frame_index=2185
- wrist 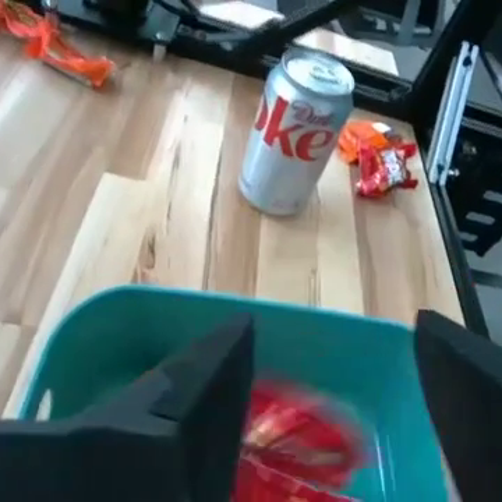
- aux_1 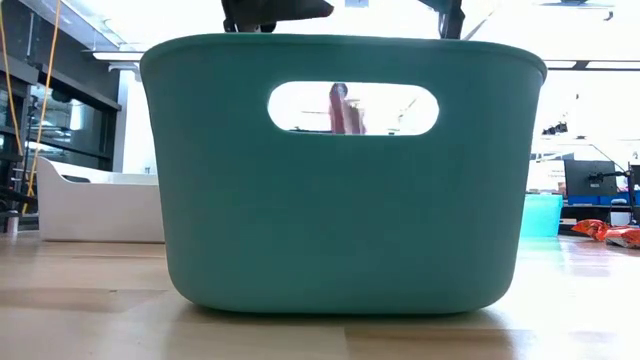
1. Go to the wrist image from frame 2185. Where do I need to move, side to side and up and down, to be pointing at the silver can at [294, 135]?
1.4 centimetres left, 2.5 centimetres up
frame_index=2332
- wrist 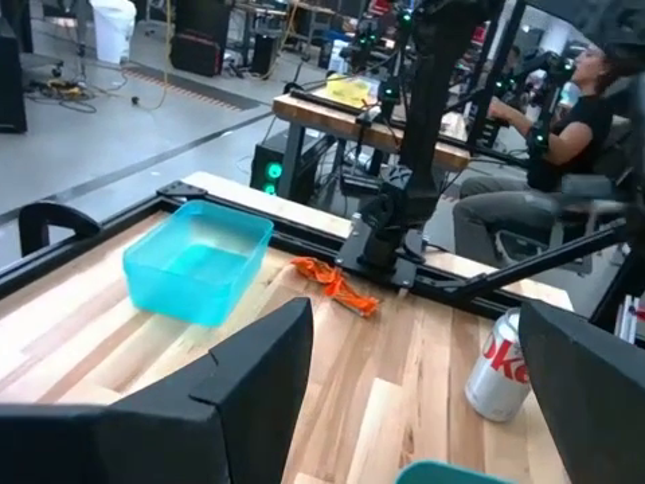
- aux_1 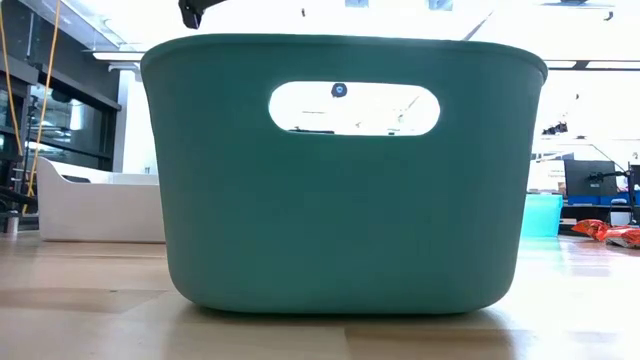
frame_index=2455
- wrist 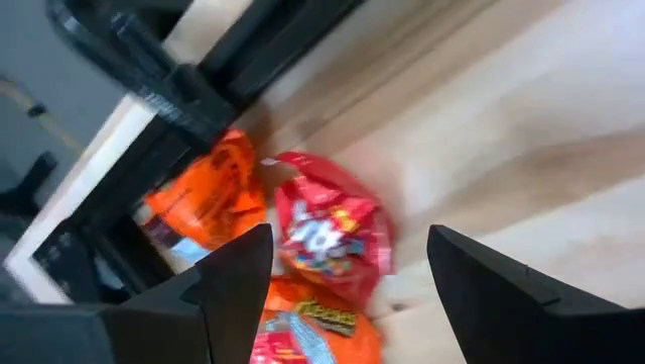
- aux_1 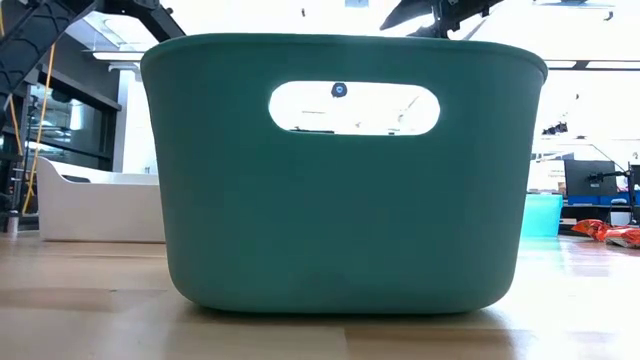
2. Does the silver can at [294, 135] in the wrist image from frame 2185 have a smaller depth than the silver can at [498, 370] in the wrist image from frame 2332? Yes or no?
Yes
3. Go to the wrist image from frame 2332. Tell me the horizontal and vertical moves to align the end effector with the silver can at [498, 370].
11.6 centimetres right, 23.2 centimetres down
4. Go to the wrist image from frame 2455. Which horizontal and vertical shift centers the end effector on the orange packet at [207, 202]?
5.4 centimetres left, 0.7 centimetres up
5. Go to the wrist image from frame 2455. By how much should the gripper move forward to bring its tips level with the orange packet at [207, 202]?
1.7 centimetres
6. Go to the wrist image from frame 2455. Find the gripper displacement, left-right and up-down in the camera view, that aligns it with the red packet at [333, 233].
0.7 centimetres left, 0.2 centimetres up
